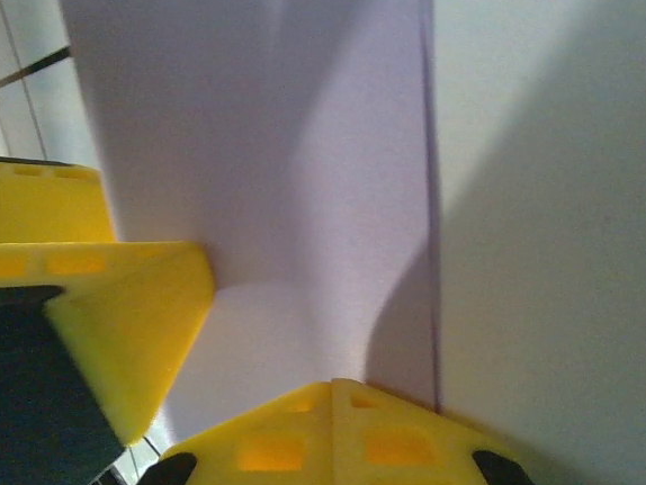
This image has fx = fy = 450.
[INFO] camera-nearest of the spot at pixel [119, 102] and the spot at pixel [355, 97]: The spot at pixel [355, 97]
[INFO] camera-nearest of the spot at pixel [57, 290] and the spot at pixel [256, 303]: The spot at pixel [57, 290]
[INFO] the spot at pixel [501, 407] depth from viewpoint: 3 in
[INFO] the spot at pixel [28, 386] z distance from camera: 3 in
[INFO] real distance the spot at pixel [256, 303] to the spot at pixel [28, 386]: 2 in
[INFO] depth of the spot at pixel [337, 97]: 3 in
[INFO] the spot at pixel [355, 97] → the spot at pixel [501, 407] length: 2 in
